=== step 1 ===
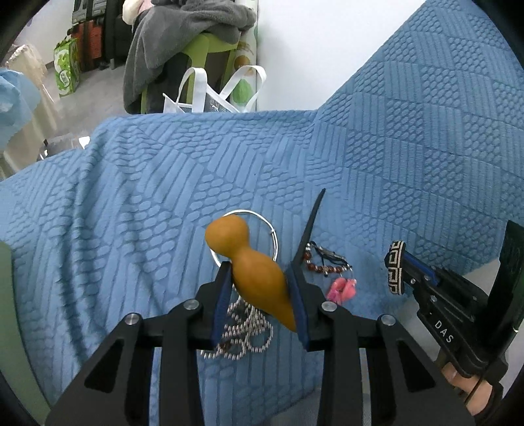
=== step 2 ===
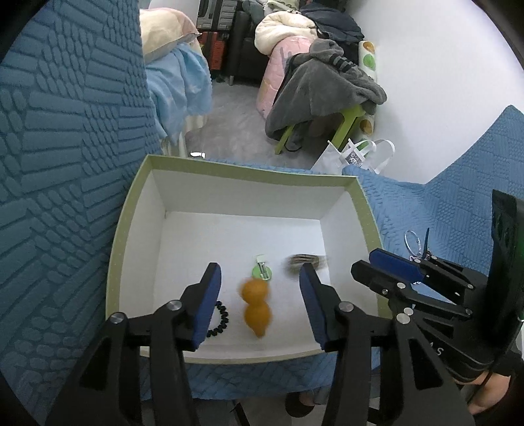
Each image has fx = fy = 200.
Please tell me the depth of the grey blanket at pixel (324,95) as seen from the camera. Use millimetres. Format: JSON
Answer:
{"estimate_mm": 613}
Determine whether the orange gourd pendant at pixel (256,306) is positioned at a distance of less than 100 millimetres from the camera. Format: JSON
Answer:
{"estimate": false}
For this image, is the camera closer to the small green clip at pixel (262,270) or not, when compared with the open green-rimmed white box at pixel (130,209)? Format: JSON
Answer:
{"estimate": false}
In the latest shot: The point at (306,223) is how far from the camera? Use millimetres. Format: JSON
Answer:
{"estimate_mm": 298}
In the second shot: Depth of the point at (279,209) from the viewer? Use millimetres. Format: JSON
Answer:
{"estimate_mm": 268}
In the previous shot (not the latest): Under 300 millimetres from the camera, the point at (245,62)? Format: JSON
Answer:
{"estimate": false}
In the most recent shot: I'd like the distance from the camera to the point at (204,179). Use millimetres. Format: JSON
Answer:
{"estimate_mm": 206}
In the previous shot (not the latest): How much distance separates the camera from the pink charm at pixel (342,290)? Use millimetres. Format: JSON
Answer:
{"estimate_mm": 179}
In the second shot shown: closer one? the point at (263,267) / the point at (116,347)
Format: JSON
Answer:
{"estimate": "point at (116,347)"}
